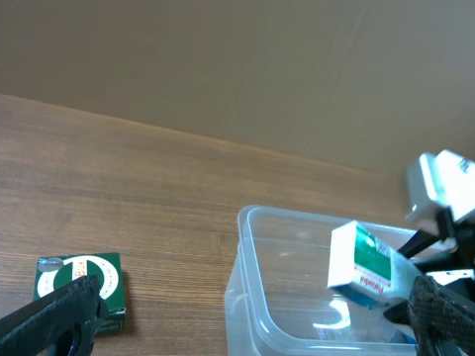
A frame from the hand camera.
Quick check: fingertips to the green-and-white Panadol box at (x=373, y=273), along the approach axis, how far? Approximately 4.0 inches
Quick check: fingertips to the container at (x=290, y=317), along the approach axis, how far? Approximately 5.8 inches
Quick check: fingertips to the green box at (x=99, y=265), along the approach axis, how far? Approximately 5.3 inches
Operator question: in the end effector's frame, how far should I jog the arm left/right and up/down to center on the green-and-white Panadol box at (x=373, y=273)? 3.2 inches right, then 3.4 inches down
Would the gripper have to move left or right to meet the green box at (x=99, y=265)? Left
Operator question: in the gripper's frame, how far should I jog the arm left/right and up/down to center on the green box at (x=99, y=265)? 5.2 inches left, then 4.3 inches down
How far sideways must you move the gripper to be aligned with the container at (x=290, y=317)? 1.3 inches right
